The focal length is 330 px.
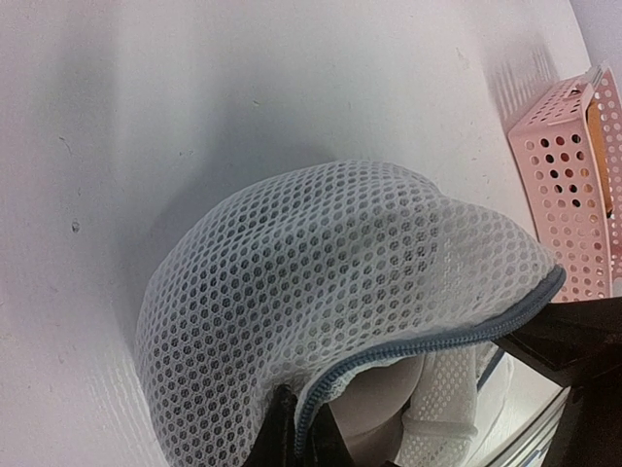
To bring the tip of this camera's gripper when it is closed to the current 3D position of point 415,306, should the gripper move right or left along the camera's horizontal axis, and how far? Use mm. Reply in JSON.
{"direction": "right", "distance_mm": 30}

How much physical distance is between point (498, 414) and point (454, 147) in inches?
11.04

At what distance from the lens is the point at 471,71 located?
0.780ft

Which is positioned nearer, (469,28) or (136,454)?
(136,454)

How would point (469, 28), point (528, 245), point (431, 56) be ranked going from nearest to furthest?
point (528, 245)
point (431, 56)
point (469, 28)

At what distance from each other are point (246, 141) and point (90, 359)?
0.446 ft

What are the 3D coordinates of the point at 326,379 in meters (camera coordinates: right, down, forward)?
(0.005, 0.033, 0.068)

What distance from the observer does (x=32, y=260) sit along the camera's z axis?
4.75 inches

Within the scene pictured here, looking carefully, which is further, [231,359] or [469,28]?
[469,28]

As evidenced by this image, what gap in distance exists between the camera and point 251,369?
9.7cm

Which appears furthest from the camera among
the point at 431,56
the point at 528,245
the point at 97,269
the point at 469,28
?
the point at 469,28

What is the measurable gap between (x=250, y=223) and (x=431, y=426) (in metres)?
0.140

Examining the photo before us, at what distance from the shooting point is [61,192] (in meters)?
0.127

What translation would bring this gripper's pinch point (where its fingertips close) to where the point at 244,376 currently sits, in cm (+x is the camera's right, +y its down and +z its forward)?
(-1.7, -0.6, 0.4)

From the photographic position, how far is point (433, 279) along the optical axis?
0.083 meters

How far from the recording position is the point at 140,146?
0.466 feet

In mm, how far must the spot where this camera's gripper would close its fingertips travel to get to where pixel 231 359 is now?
25

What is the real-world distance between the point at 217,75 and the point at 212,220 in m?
0.084

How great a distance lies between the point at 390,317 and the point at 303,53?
0.156 meters

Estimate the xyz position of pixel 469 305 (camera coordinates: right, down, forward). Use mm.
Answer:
(42, 19, 75)

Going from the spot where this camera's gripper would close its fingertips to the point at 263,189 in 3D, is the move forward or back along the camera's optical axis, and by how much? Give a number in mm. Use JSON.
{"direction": "forward", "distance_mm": 29}

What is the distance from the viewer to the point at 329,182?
0.113 m

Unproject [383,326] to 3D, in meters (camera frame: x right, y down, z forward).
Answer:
(0.021, 0.025, 0.082)

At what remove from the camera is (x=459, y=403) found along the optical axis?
0.144 metres

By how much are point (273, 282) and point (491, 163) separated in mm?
232

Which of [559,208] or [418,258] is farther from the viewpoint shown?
[559,208]

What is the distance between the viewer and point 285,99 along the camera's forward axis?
171 millimetres
